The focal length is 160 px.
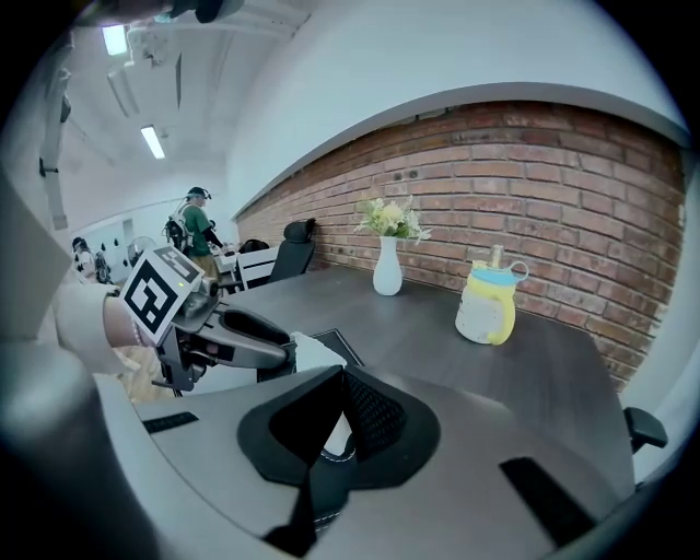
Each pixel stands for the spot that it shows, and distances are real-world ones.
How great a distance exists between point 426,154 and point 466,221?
0.30m

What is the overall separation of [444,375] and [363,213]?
0.76 metres

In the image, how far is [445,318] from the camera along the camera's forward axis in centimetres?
42.2

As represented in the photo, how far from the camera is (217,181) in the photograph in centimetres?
276.0

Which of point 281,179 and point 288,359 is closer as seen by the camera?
point 288,359

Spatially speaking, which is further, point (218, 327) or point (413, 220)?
point (413, 220)

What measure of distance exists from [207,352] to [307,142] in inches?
42.53

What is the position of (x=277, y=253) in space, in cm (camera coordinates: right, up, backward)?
(-62.2, 26.5, -136.8)

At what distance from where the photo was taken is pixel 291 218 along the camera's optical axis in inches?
52.86

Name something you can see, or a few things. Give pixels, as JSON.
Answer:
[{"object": "tissue", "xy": [338, 439]}]

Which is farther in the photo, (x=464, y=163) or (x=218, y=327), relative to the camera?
(x=464, y=163)

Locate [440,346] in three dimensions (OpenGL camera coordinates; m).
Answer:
(0.203, -0.139, -0.328)

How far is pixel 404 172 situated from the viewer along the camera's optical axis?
0.59 meters

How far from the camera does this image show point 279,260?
119.4cm

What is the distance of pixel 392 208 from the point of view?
48.5 centimetres

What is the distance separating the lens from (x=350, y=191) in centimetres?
82.2

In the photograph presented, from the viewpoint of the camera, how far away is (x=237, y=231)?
3378mm

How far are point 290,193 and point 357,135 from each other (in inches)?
32.82
